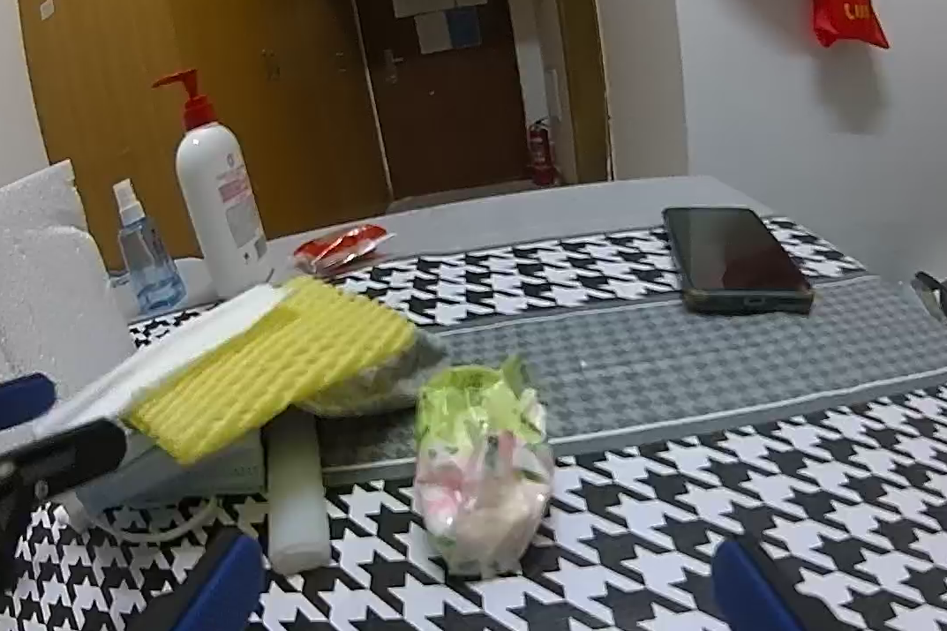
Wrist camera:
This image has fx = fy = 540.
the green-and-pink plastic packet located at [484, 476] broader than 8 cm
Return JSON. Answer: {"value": false}
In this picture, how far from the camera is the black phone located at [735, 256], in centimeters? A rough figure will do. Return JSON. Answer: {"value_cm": 31}
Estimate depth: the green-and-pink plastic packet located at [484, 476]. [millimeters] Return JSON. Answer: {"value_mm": 160}
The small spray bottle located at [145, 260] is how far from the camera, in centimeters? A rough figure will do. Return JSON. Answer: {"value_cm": 42}
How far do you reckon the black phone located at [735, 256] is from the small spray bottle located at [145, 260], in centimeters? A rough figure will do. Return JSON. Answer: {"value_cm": 49}
